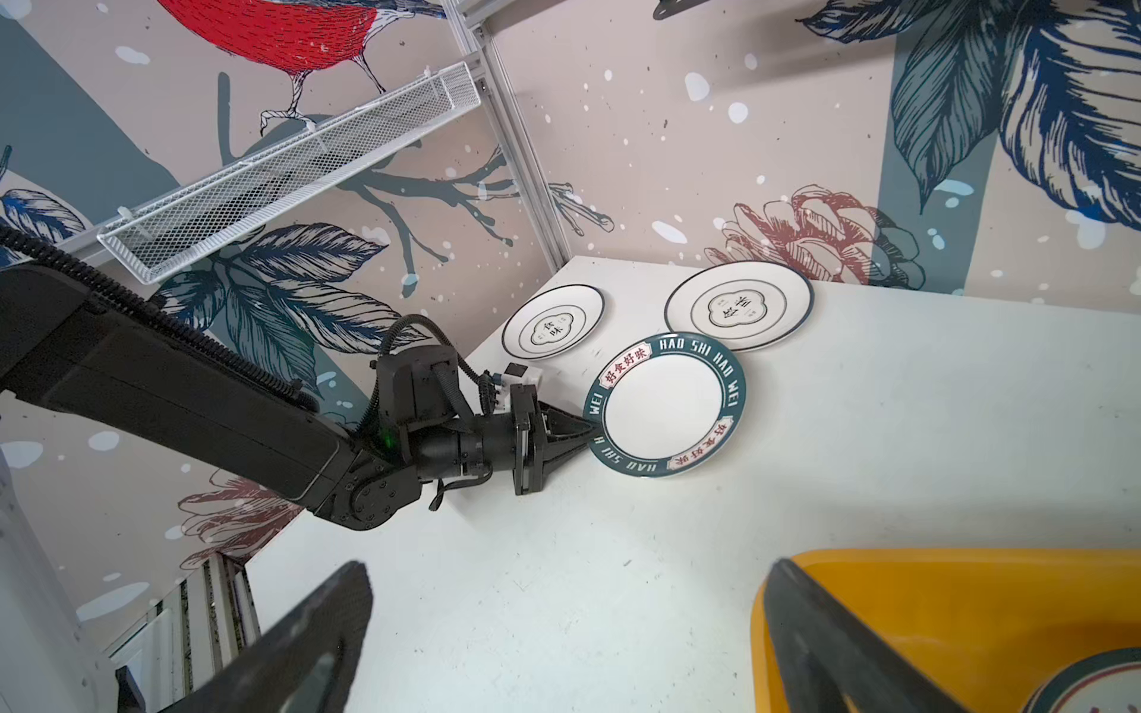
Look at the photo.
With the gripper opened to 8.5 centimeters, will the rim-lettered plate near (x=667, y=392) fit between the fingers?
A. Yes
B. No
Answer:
B. No
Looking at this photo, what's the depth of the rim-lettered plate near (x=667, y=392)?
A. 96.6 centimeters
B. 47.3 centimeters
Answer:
B. 47.3 centimeters
